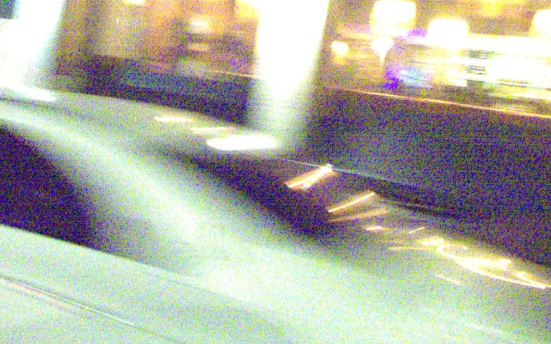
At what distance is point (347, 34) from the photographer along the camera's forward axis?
323 inches

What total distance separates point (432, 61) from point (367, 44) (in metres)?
3.54

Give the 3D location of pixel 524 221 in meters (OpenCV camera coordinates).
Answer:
(2.00, 0.37, 5.79)

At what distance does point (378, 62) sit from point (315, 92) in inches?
452

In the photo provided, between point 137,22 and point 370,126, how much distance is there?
3688mm

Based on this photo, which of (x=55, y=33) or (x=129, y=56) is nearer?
(x=55, y=33)

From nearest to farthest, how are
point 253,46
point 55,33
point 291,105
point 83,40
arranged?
point 291,105 < point 55,33 < point 83,40 < point 253,46

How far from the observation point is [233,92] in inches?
333

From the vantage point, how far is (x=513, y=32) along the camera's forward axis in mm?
14352

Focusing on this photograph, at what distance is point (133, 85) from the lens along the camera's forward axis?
909 centimetres

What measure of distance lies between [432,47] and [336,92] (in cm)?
832

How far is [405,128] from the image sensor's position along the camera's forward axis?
7.65 m

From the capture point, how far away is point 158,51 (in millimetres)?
11437

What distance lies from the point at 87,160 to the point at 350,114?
607 centimetres

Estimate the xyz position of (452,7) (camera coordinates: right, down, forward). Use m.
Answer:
(3.83, -3.55, 14.76)

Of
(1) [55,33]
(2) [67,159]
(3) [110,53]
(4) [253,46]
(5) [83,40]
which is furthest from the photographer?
(4) [253,46]

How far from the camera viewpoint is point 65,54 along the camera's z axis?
9.06 meters

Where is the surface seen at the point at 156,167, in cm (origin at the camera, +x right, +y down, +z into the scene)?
(-39, -1, 206)

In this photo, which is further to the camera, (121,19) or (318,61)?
(121,19)

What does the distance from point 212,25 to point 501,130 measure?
7348 mm

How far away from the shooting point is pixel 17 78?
8.97 meters

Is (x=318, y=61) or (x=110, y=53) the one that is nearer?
(x=318, y=61)

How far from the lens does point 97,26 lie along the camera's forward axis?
930 cm
